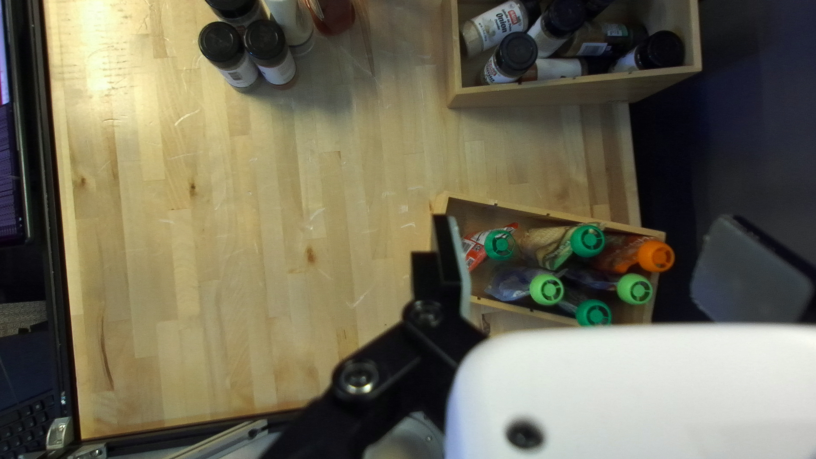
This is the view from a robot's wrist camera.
### Compare the depth of the orange cap @ (655,254) and the wooden box @ (587,86). Which is farther?
the wooden box

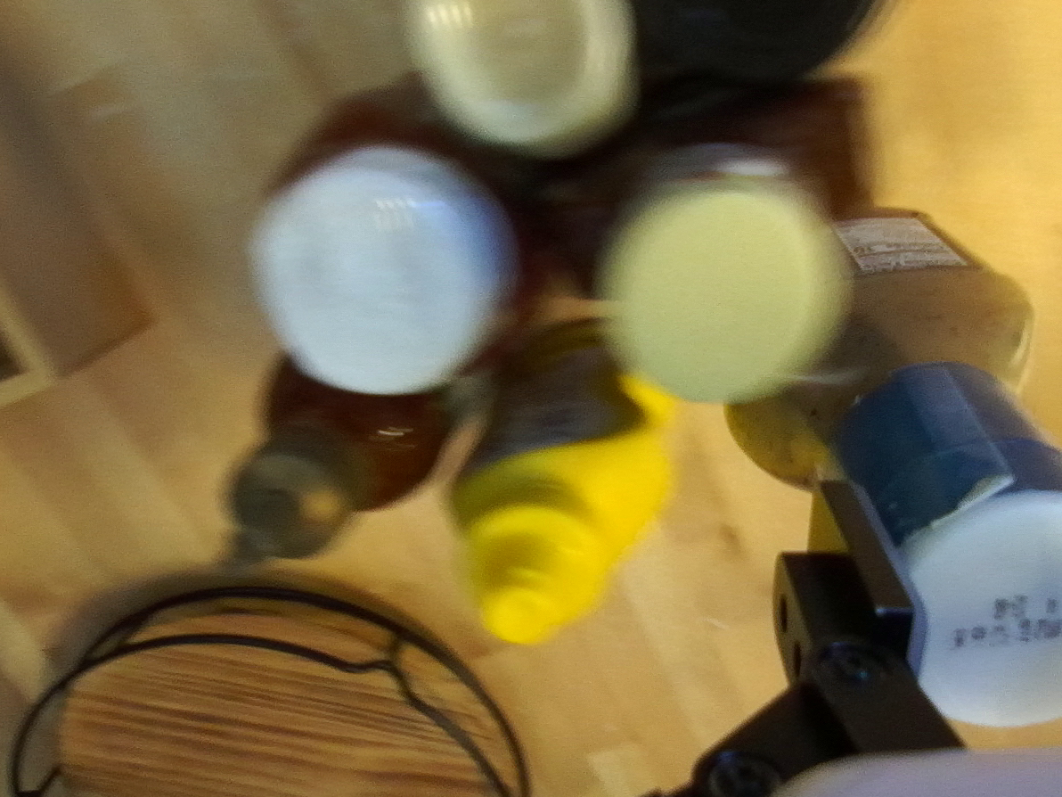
### Compare the depth of the yellow plastic squeeze bottle @ (559,490) and the glossy white cap @ (381,250). Which is farther?
the yellow plastic squeeze bottle

